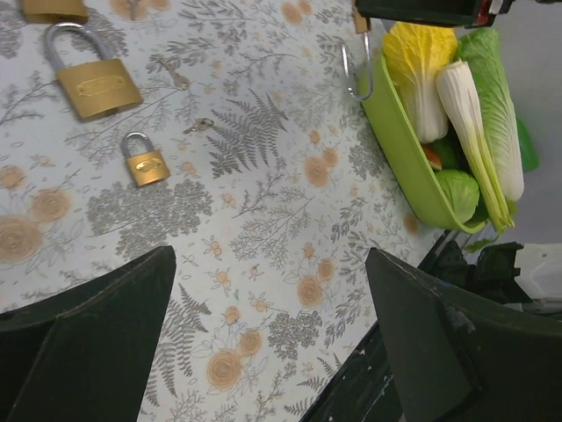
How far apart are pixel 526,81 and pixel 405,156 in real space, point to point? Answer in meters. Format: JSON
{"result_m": 0.295}
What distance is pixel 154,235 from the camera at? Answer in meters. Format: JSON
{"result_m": 0.358}
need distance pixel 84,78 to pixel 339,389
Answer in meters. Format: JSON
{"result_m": 0.470}
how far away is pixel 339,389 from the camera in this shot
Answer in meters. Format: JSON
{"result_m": 0.452}
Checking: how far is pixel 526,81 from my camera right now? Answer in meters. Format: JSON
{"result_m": 0.619}
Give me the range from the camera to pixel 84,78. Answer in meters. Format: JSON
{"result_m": 0.335}
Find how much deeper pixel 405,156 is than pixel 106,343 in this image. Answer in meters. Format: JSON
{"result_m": 0.466}
